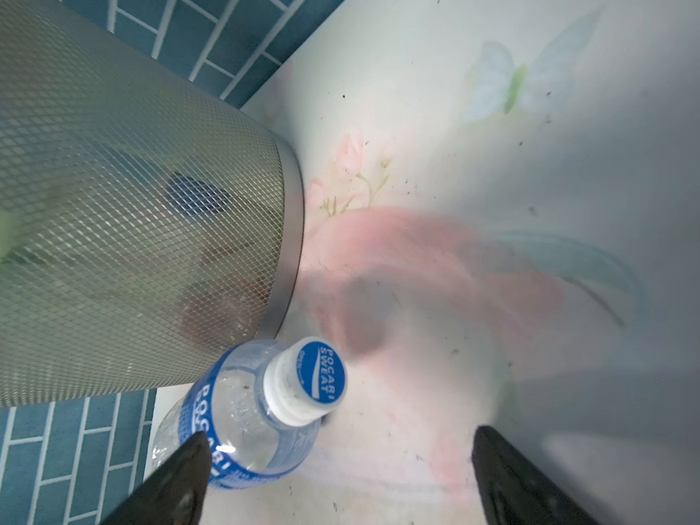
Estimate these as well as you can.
Horizontally, is the gripper to the left or right of the bottle in the frame?
right
Moving 0.69 inches along the pointing direction, do the gripper's fingertips overshoot the blue label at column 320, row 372?
No.
